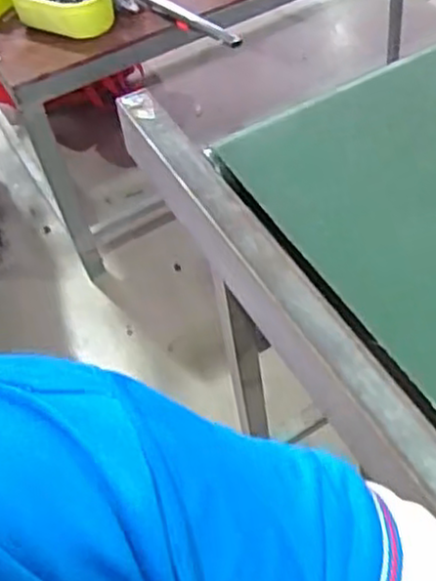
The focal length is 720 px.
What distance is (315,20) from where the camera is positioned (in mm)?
2533

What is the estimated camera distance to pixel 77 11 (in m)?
1.47

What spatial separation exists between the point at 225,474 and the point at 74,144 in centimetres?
203.3

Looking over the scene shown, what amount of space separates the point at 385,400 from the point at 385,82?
503 mm

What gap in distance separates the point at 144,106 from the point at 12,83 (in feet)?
2.04

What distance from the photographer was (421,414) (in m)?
0.68

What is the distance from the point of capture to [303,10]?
2516mm

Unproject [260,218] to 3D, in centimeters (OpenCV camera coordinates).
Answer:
(5.1, -8.7, 85.2)

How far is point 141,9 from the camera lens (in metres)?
1.54

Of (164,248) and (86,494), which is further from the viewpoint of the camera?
(164,248)

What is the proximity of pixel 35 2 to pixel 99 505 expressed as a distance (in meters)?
1.44

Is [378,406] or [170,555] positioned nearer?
[170,555]

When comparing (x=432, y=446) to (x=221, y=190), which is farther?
(x=221, y=190)

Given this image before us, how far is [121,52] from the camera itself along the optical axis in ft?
4.98

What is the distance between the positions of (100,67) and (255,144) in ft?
2.30

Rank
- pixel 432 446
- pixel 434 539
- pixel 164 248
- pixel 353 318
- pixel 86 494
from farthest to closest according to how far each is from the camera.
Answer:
pixel 164 248 → pixel 353 318 → pixel 432 446 → pixel 434 539 → pixel 86 494

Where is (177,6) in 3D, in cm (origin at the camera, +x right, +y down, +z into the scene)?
(-8.9, -62.7, 156.0)

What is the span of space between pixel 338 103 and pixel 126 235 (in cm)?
109.4

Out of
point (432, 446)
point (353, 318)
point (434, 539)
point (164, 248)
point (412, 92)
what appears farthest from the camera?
point (164, 248)

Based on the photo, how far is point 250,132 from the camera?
962 mm

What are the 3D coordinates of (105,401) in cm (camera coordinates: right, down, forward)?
(-3.9, 3.9, 26.4)

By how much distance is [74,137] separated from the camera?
2.22 m

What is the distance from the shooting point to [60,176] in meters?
1.86
